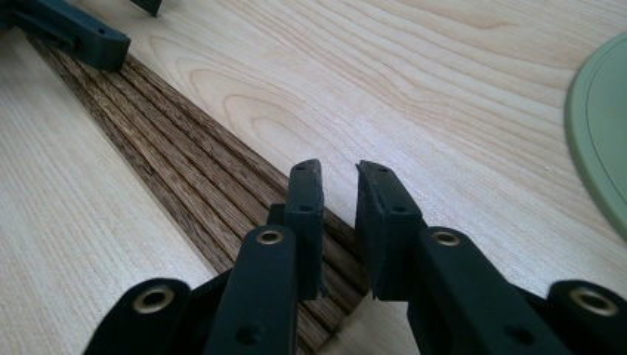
If I'm looking through this camera, how far away is the spot at (56, 256)?
0.12 meters
Which of these is closer to the viewer: the spot at (170, 221) or the spot at (540, 68)?
the spot at (170, 221)
How far does the spot at (56, 256) sit from the spot at (74, 188)?
0.03 meters
Identify the one closer to the camera: the spot at (89, 18) or the spot at (513, 191).
the spot at (513, 191)
What's the straight distance from the spot at (170, 221) over to the spot at (513, 191)?
0.13 meters
how far away is the spot at (55, 204) from the camera in this shot
0.14 meters
Depth reading at the spot at (74, 188)?
0.14 meters
